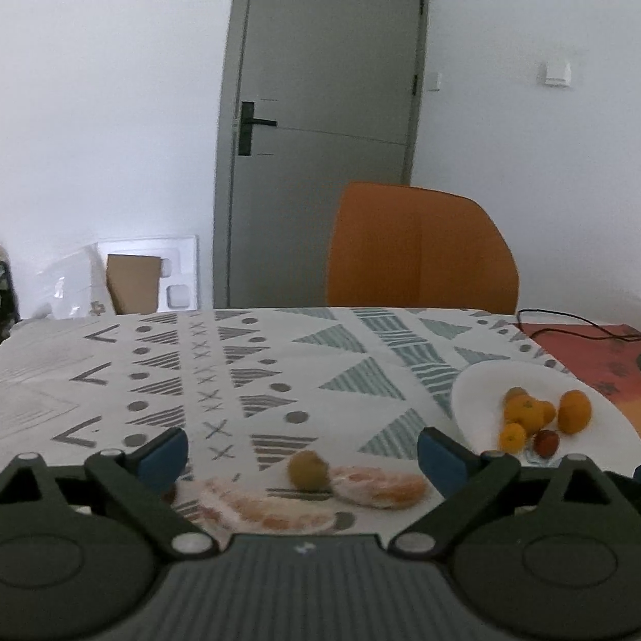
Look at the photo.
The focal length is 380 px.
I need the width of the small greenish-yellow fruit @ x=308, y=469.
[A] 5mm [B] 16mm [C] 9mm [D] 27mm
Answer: [D] 27mm
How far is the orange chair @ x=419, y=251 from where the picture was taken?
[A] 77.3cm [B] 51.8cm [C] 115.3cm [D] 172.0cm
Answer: [A] 77.3cm
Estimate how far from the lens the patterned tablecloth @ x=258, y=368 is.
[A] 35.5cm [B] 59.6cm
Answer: [A] 35.5cm
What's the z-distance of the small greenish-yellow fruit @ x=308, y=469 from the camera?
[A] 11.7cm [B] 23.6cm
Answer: [B] 23.6cm
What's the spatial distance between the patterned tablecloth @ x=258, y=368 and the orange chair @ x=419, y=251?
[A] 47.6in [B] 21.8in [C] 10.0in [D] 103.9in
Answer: [B] 21.8in
